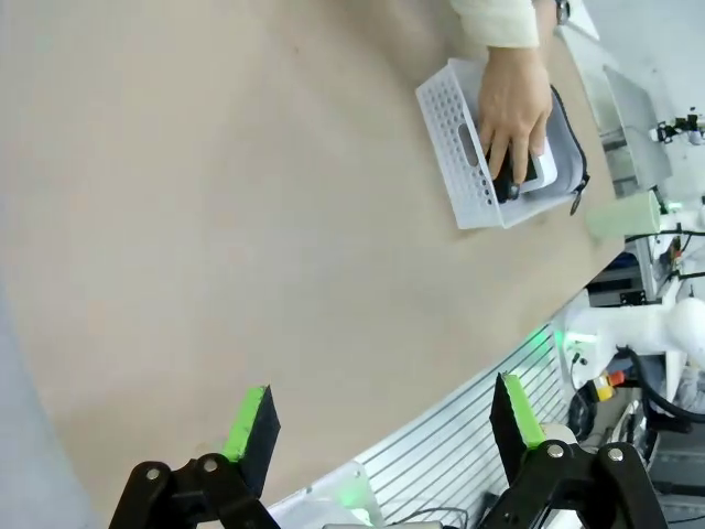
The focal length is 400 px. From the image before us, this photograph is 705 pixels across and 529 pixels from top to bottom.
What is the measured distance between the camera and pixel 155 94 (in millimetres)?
306

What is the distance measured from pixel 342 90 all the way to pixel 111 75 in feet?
0.81

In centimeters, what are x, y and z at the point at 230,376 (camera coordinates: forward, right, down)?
(32.5, -10.5, 9.1)

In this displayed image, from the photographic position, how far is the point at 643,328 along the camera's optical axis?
739 millimetres

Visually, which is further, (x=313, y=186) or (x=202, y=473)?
(x=313, y=186)

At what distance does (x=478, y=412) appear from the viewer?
70.2 cm

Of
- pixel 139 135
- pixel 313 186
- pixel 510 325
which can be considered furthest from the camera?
pixel 510 325

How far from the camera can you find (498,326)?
53.3cm

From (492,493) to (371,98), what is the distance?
0.77 meters

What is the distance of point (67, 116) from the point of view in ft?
0.85

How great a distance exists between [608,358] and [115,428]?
3.295 ft

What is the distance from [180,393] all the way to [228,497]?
24.7 cm

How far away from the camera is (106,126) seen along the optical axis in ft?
0.92

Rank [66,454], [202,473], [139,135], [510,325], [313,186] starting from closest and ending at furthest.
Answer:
[202,473]
[66,454]
[139,135]
[313,186]
[510,325]

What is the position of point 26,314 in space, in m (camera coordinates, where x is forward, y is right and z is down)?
(0.234, -0.251, 0.034)

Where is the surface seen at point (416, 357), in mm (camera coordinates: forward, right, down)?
(442, 73, 98)

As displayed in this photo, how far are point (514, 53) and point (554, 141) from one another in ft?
0.79

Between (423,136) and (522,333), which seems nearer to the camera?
(423,136)

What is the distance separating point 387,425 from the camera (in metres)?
0.41

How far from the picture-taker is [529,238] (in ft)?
1.98

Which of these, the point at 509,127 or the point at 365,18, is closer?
the point at 509,127

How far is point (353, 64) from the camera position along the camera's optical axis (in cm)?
43.4

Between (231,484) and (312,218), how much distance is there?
1.033 ft
